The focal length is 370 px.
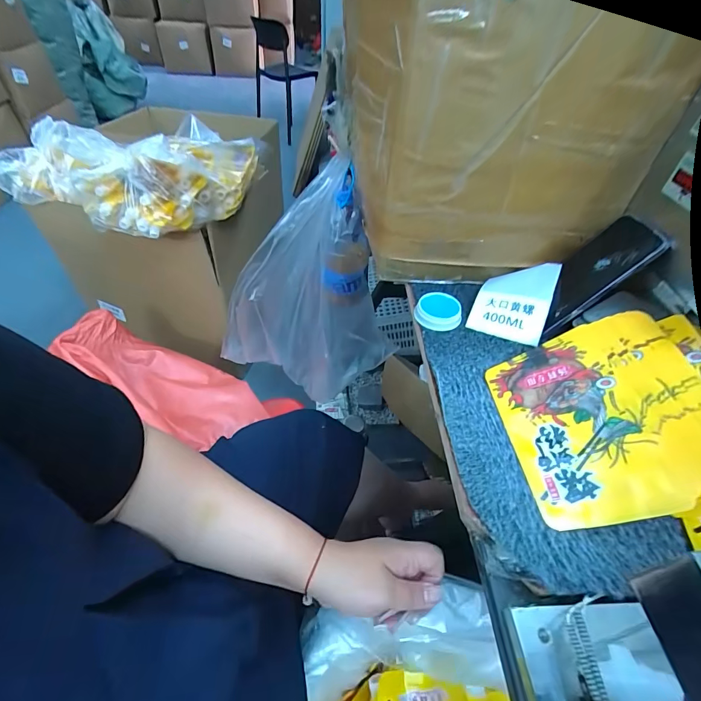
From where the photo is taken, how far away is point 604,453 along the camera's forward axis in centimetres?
34.8

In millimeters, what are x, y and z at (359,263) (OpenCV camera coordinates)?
(17, -171, 733)

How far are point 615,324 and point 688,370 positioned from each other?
0.249ft

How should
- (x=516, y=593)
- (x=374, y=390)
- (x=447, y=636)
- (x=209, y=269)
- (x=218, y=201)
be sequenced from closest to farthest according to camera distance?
(x=516, y=593), (x=447, y=636), (x=218, y=201), (x=209, y=269), (x=374, y=390)

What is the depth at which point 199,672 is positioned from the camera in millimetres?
275

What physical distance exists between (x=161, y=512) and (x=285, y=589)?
0.140m

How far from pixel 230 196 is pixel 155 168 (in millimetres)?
169

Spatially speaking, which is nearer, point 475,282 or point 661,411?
point 661,411

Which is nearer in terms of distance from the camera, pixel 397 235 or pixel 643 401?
pixel 643 401

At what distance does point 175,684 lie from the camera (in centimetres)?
25.7

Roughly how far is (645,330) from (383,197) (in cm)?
34.8

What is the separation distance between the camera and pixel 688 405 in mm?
341

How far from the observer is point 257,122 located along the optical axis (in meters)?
1.336

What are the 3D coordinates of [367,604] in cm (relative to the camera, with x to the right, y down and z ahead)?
(1.4, 22.0, 32.2)

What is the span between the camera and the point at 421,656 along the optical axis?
13.72 inches

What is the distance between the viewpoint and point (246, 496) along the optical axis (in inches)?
14.55

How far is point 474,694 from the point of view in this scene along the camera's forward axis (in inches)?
16.18

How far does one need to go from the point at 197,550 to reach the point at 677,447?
444 millimetres

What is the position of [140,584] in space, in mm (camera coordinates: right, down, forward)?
(-154, 172, 273)

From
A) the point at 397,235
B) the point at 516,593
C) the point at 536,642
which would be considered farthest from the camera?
the point at 397,235

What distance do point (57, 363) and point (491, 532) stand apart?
388mm

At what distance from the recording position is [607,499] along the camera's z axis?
0.326m

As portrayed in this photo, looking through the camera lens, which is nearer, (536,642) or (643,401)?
(536,642)
